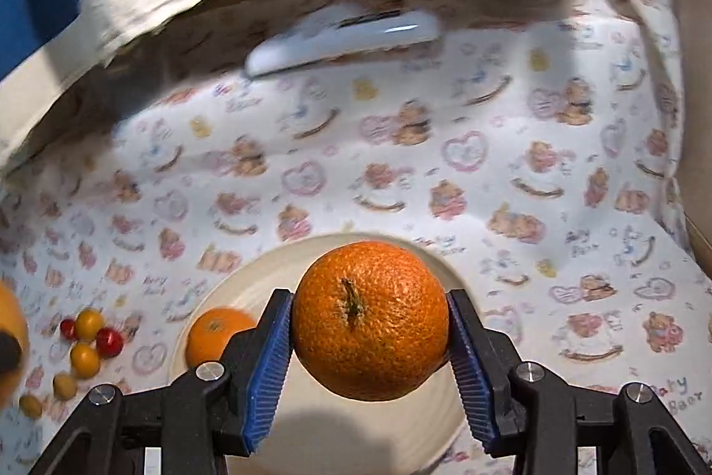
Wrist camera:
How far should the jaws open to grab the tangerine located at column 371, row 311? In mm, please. 44 mm
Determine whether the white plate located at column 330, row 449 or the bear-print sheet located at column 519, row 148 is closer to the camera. the white plate
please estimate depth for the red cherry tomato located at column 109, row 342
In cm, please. 24.1 cm
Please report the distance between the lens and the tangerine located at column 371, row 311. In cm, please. 9.6 cm
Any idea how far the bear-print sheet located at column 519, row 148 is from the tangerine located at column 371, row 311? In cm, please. 22.3 cm
